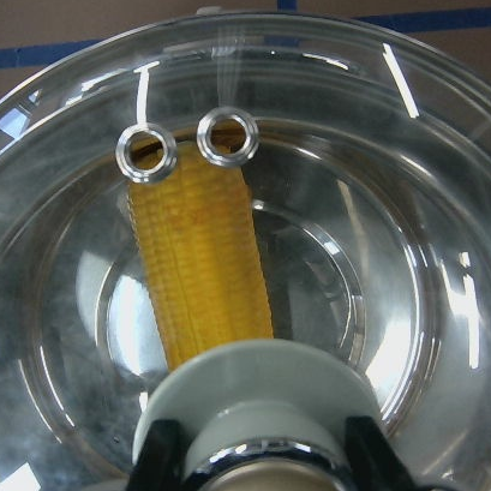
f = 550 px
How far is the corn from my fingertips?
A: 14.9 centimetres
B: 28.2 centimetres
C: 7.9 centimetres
C
